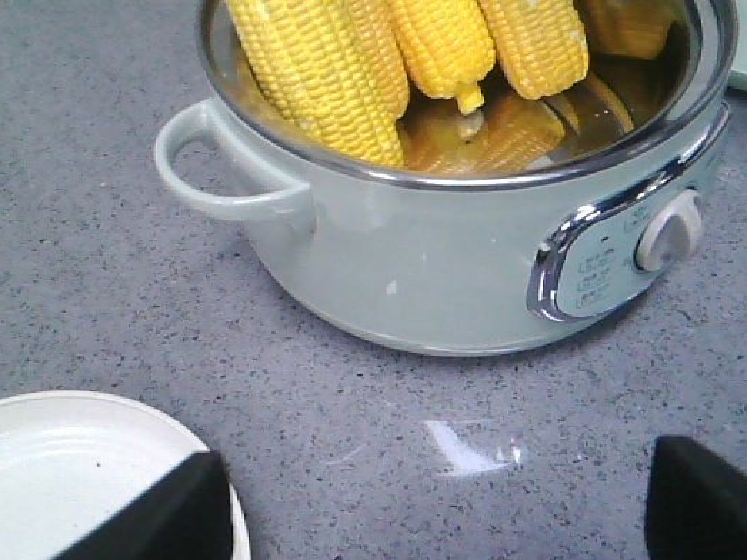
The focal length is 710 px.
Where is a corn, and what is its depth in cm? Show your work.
Pixel: (443, 35)
Endpoints: (404, 62), (492, 42)
Size in the image = √((492 - 404)² + (62 - 42)²) = 90 px
Physical size ≈ 4.7 cm
Depth = focal length × physical size / size in the image = 710 × 4.7 / 90 = 37.1 cm
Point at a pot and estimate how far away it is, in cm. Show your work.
Pixel: (420, 263)
Endpoints: (162, 177), (713, 177)
Size in the image = 713 - 162 = 551 px
Physical size ≈ 22.8 cm
Depth = focal length × physical size / size in the image = 710 × 22.8 / 551 = 29.4 cm
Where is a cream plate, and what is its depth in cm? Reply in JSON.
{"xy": [77, 450], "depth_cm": 33.0}
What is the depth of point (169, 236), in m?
0.43
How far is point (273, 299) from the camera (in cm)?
39.8
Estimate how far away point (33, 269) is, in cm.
41.4
